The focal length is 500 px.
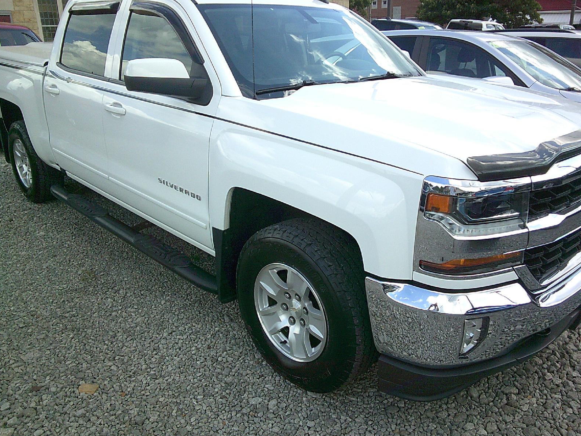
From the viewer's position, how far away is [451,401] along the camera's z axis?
2.52m

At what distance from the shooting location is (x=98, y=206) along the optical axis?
4.05m

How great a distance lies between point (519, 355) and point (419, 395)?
0.46 m

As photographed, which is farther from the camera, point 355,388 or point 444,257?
point 355,388

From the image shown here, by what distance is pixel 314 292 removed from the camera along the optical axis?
2.23 metres

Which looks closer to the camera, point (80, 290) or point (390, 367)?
point (390, 367)

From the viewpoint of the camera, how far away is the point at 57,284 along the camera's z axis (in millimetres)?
3664

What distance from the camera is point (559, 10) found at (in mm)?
38785

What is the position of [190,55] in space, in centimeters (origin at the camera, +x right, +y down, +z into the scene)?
(-57, -92, 280)

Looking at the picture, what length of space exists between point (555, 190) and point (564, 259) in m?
0.39

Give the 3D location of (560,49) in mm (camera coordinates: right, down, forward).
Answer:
(4175, -2598, 7457)

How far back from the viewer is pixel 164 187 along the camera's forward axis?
304 centimetres

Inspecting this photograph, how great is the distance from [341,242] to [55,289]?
240cm

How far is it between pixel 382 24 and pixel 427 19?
1611cm

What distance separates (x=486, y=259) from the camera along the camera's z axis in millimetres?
1866

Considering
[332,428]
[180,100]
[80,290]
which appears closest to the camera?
[332,428]

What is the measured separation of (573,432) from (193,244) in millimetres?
2217

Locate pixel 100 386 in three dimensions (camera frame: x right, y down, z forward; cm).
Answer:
(-99, 87, 263)

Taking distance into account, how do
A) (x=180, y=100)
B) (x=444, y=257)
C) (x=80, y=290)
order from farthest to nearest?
1. (x=80, y=290)
2. (x=180, y=100)
3. (x=444, y=257)

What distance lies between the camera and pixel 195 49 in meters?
2.76

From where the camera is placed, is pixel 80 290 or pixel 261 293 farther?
pixel 80 290

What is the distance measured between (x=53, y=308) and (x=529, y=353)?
2.87m

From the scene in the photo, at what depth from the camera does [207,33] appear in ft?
8.93
